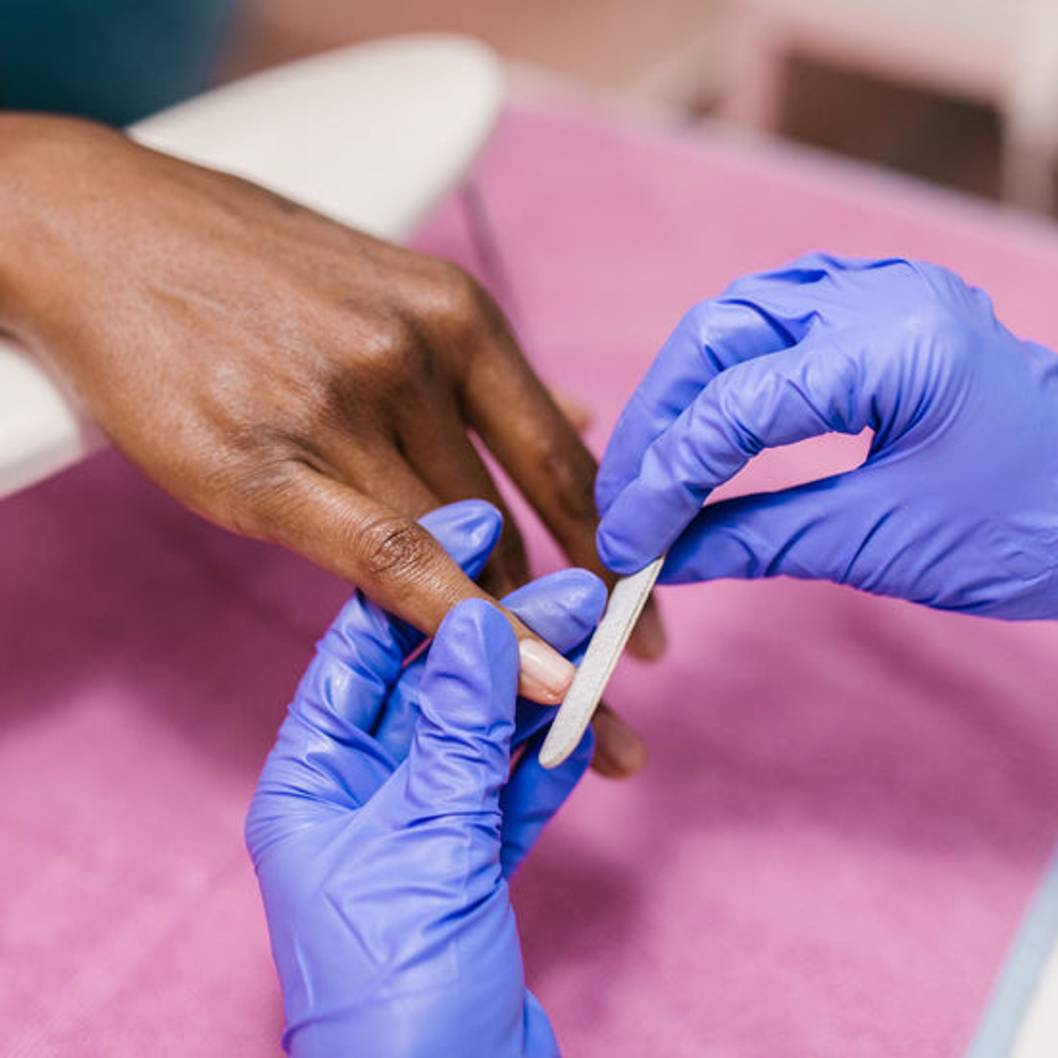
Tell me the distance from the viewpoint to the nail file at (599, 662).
Roughly 382 mm from the viewpoint.
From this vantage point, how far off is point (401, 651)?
Roughly 408 mm from the viewpoint.
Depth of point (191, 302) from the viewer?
Maybe 419 mm.
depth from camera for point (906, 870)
Depth: 426 mm.
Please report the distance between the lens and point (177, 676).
It's 469 mm away.
